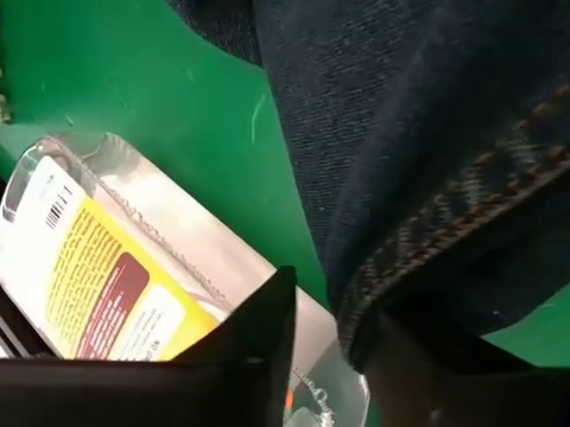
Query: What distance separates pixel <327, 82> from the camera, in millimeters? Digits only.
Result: 96
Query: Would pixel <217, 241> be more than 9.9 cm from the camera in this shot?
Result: Yes
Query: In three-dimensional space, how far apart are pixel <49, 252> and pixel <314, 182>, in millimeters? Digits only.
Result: 101
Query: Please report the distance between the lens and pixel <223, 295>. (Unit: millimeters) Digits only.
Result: 125
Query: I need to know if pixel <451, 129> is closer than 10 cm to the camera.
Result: Yes
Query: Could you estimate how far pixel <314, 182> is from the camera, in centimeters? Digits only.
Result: 10.0
